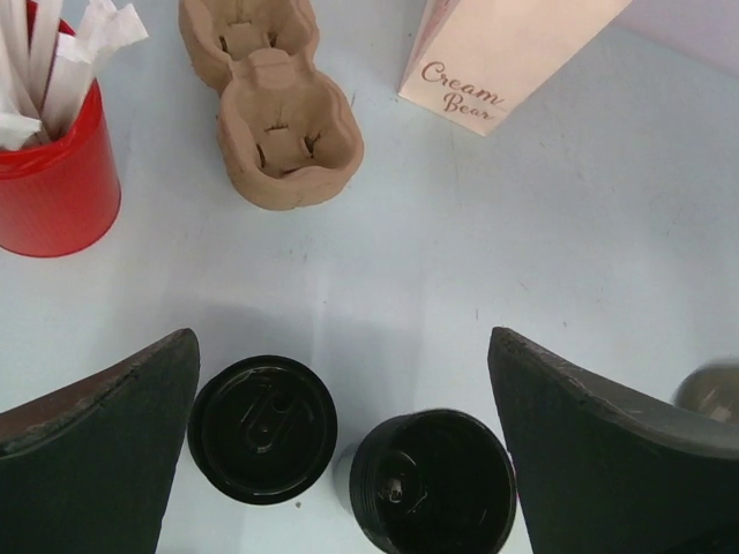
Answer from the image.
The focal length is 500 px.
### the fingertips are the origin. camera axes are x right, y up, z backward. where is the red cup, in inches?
(-6.9, 2.7, -4.8)

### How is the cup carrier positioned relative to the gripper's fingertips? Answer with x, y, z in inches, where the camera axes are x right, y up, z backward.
(-2.3, 6.2, -10.8)

